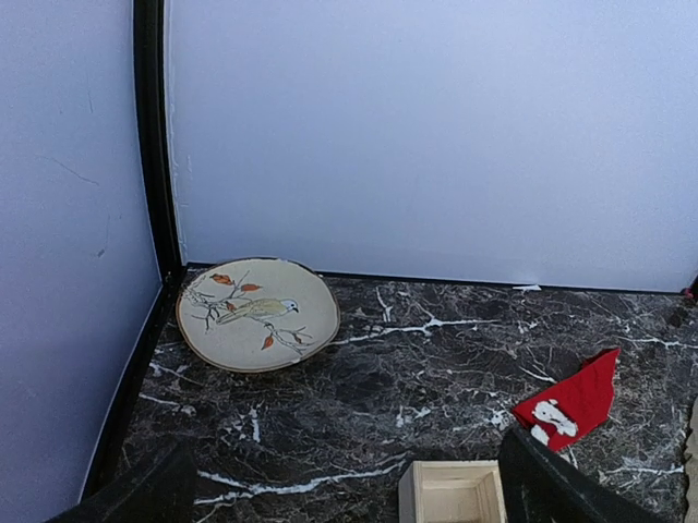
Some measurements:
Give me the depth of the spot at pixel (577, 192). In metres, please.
Looks like 0.510 m.
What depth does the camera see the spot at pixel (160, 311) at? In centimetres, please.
That's 45.3 cm.
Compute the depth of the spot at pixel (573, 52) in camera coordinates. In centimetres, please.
Roughly 38.4 cm.
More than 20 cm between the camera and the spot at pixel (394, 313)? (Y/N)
Y
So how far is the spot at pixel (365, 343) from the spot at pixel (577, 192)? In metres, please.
Best guess: 0.412 m.
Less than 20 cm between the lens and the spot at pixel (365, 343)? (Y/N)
N
